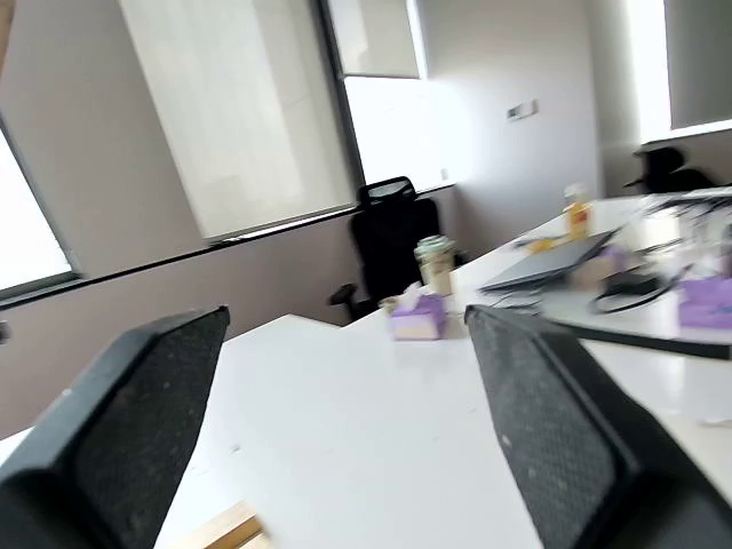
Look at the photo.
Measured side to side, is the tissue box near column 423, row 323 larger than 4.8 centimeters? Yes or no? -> Yes.
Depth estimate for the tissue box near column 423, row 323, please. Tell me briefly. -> Somewhere near 68.7 centimeters.
